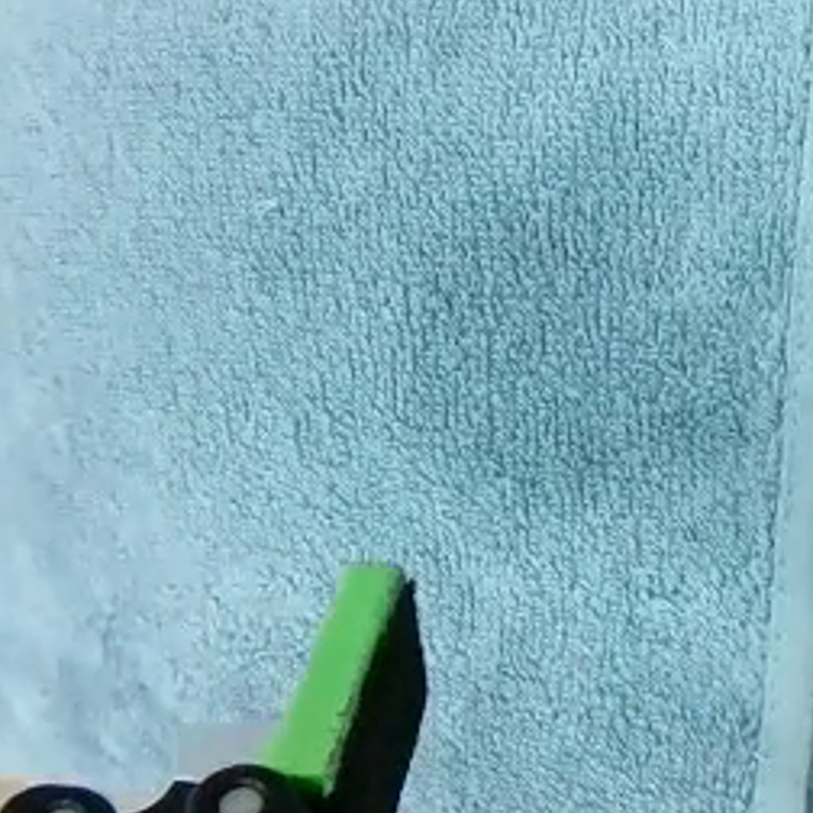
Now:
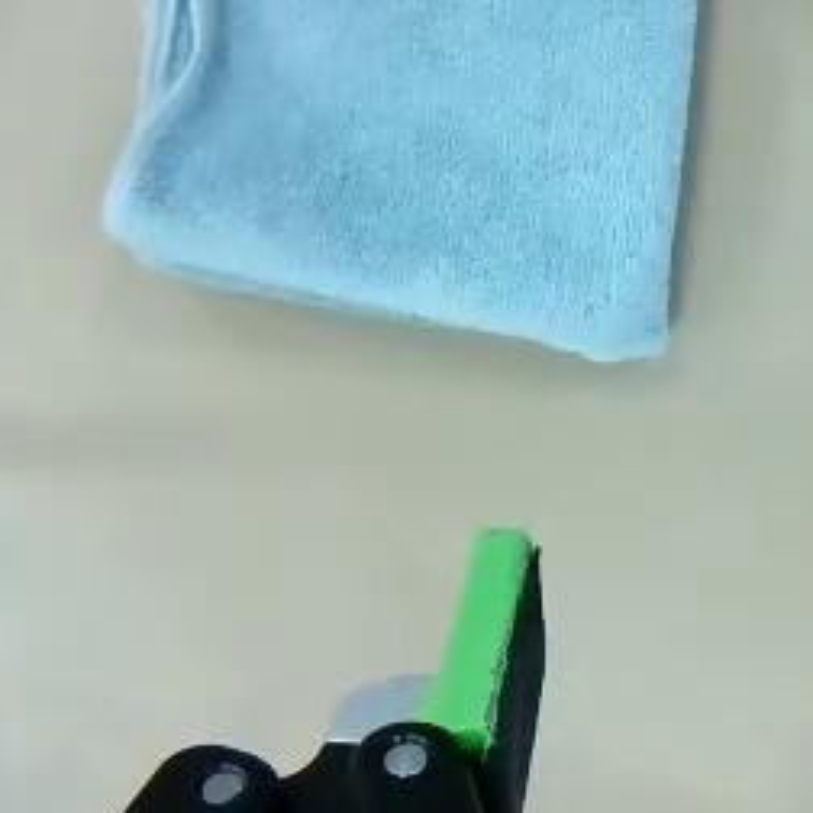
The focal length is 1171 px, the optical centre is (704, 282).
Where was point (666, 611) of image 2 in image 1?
out of view
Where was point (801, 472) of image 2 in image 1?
out of view
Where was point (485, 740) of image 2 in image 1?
on the gripper
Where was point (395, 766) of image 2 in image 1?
on the gripper
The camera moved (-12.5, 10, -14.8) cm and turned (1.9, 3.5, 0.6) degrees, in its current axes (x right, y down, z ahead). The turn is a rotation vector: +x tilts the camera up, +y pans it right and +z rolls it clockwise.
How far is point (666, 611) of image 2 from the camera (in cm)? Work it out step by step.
In image 1: out of view, so can't triangulate
Estimated depth ≈ 36.2 cm
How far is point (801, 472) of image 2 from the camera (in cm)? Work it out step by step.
In image 1: out of view, so can't triangulate
Estimated depth ≈ 34.8 cm
